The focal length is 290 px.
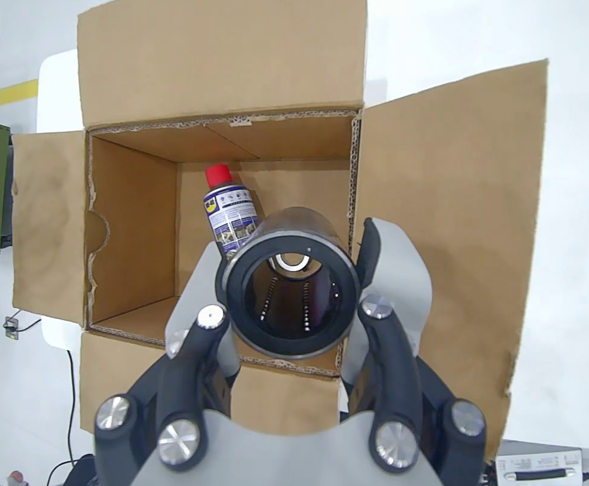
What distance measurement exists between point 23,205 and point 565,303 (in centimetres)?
67.6

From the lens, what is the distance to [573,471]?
72.4 centimetres

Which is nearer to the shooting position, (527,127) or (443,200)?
(527,127)

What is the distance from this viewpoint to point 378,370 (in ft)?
0.239

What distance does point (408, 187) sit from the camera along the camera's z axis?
195 mm

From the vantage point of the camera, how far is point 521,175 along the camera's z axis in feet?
0.462

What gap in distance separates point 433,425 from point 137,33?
368mm

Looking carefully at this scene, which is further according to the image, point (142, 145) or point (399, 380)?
point (142, 145)

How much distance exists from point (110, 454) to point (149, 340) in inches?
11.08

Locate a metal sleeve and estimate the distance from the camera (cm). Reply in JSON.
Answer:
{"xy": [292, 306], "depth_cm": 12.8}

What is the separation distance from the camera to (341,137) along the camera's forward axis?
295 mm

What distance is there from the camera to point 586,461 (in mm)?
774

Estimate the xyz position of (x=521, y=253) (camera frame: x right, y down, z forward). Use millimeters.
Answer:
(119, 5, 143)

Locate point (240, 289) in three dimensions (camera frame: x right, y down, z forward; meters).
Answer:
(-0.019, 0.016, 0.100)

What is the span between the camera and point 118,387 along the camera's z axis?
0.312 meters

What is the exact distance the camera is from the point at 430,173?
181 millimetres

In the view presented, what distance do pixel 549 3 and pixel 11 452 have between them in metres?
2.751

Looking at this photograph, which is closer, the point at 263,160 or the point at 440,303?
the point at 440,303
